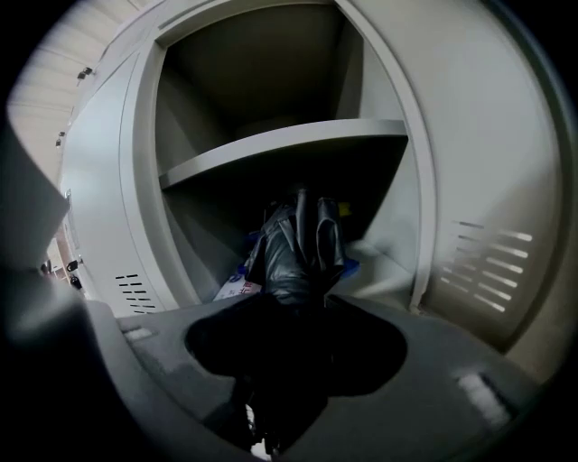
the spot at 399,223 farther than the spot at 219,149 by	1.9 in
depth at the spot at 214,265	8.8 in
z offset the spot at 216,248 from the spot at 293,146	4.5 in
